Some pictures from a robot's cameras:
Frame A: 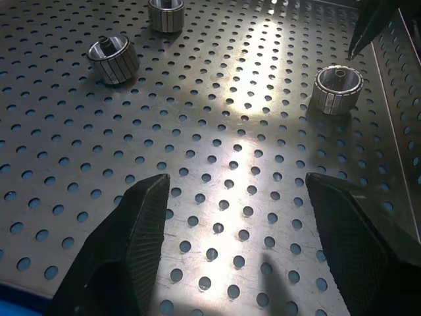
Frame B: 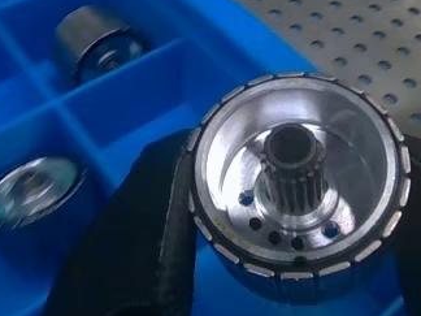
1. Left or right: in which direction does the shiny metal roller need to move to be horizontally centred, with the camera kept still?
left
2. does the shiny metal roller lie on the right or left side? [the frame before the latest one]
left
